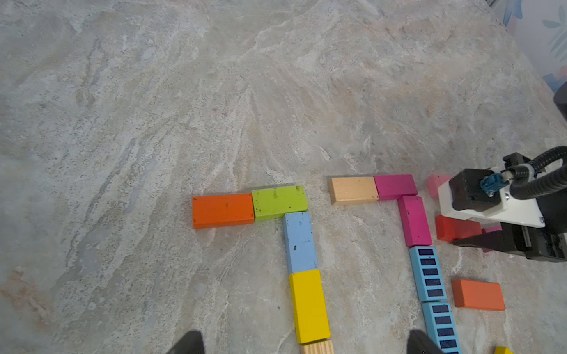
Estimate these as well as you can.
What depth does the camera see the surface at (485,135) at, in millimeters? roughly 449 mm
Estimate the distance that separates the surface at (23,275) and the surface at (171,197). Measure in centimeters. roughly 12.8 cm
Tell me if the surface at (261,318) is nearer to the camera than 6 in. no
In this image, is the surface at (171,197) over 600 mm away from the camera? no
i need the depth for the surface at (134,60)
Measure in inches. roughly 14.5 in
